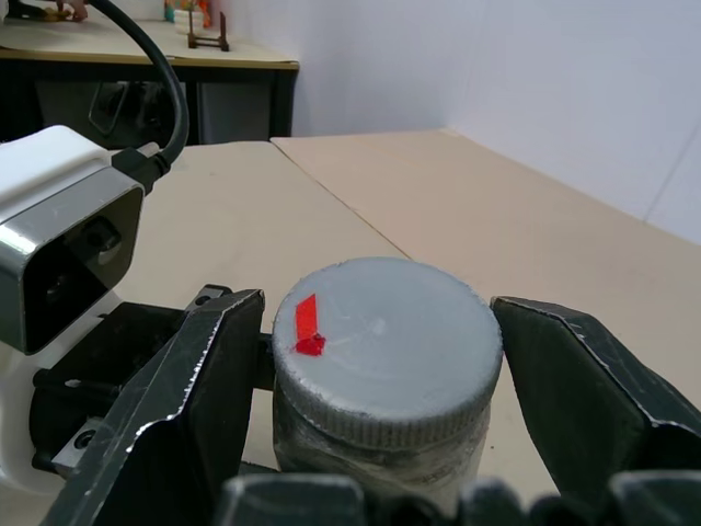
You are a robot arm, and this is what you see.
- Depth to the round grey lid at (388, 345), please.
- 8.2 cm
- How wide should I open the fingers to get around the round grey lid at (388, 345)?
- 4.3 cm
